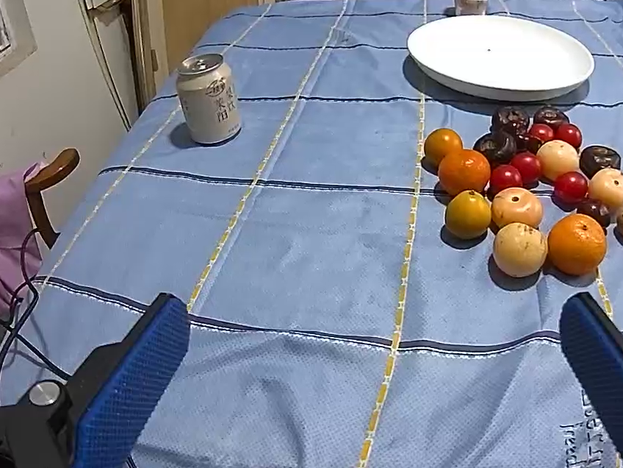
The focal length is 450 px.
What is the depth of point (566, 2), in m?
0.836
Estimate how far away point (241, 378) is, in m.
0.263
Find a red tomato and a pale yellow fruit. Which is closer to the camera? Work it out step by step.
Red tomato: at (528, 167), depth ≈ 39.6 cm
Pale yellow fruit: at (520, 246), depth ≈ 30.6 cm
Compare the depths: 30.6 < 39.6
Answer: pale yellow fruit
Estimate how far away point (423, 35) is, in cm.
62.5
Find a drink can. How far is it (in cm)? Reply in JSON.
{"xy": [206, 93], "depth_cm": 45.1}
